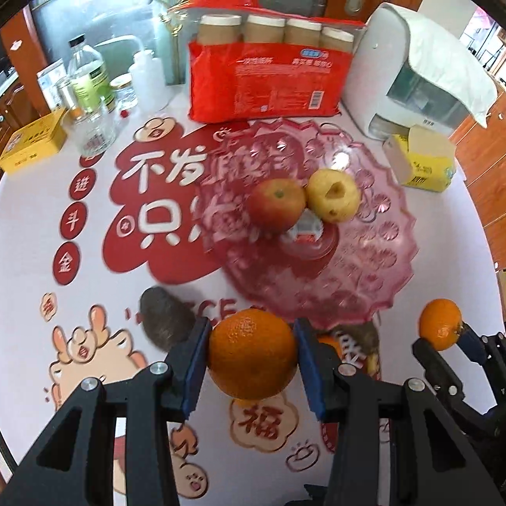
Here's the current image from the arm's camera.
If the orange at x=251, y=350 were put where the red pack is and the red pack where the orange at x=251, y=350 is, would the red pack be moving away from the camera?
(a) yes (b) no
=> b
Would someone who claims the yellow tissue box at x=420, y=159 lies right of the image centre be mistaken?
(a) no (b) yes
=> a
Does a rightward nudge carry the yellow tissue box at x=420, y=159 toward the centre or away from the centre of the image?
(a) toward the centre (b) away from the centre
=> b
